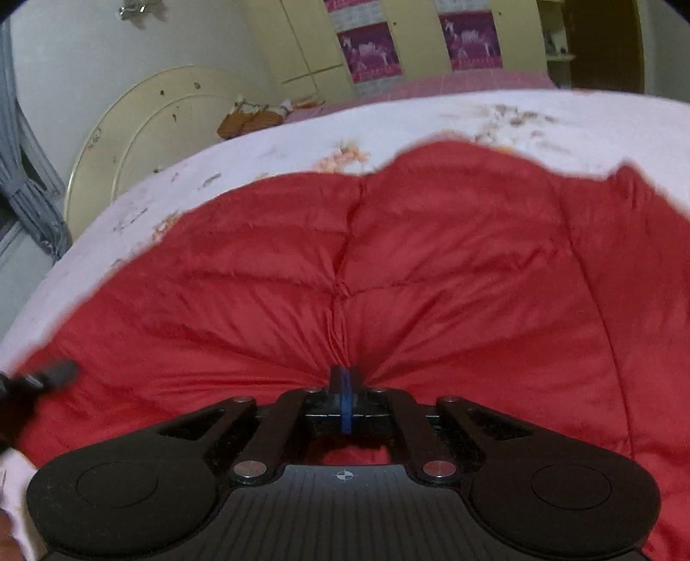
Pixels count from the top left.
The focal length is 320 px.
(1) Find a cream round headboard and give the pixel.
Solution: x=142, y=130
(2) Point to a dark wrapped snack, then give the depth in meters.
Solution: I don't see the dark wrapped snack anywhere in the frame.
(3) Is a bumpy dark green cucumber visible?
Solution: No.
